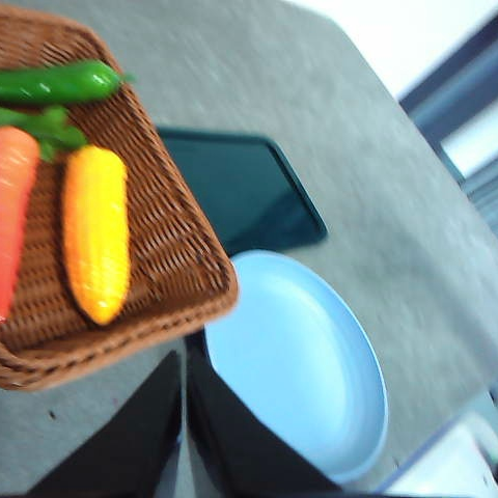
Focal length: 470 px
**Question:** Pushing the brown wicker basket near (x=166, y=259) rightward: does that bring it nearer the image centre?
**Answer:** yes

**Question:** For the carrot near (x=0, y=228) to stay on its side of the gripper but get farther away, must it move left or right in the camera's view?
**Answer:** left

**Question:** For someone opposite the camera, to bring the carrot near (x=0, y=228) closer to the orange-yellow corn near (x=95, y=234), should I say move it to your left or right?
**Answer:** left

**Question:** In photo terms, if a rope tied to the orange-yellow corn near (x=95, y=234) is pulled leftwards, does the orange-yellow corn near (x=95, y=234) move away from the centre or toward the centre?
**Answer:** away from the centre

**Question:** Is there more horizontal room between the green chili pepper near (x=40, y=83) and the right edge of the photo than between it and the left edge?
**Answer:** yes

